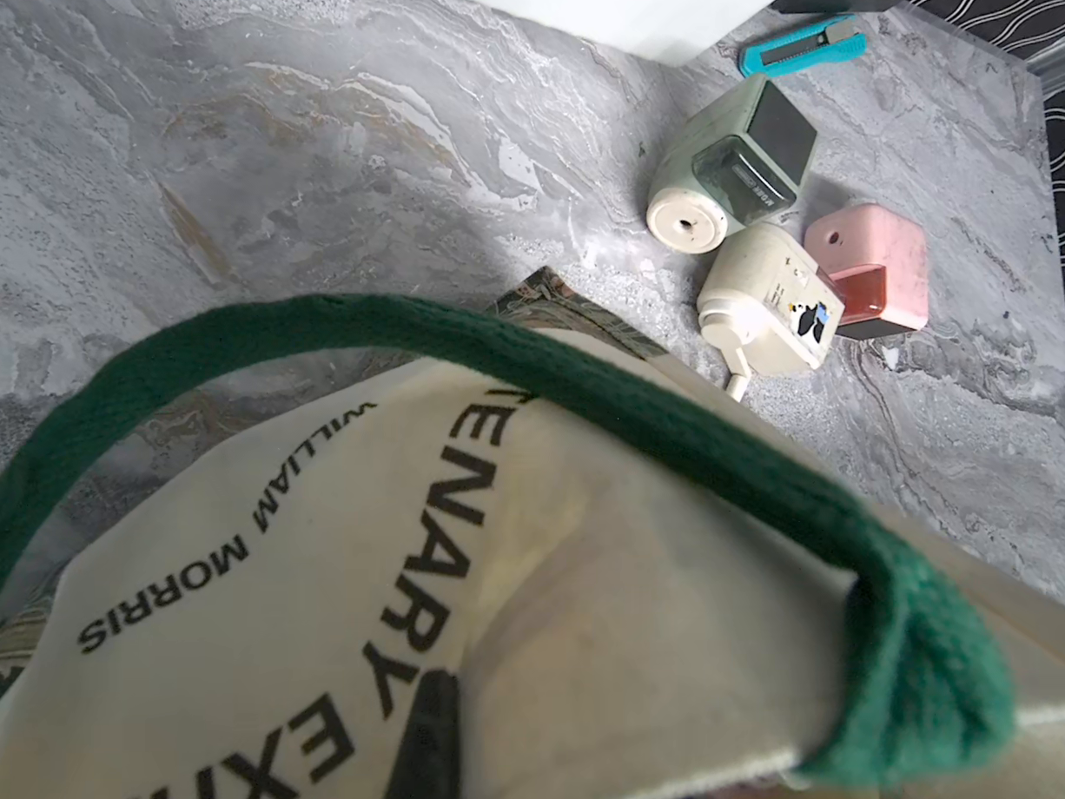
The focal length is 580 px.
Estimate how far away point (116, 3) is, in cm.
26.6
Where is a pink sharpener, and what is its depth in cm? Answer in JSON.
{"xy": [862, 242], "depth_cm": 39.7}
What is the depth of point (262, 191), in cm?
28.4
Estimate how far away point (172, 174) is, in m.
0.269
